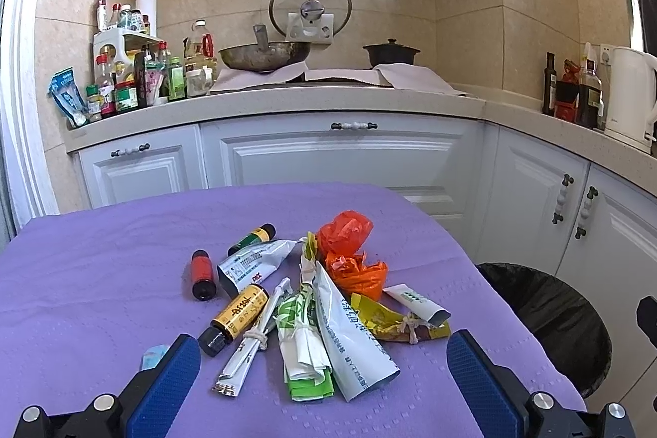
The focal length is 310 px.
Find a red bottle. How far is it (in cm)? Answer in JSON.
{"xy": [202, 273], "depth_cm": 27.6}
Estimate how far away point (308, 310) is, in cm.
22.0
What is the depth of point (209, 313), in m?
0.26
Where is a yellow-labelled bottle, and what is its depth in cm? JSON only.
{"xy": [237, 319], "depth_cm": 22.8}
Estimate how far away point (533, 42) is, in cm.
67.2
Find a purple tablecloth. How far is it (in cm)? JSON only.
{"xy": [69, 276], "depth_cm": 29.6}
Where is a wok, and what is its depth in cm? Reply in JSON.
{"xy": [263, 53], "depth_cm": 75.0}
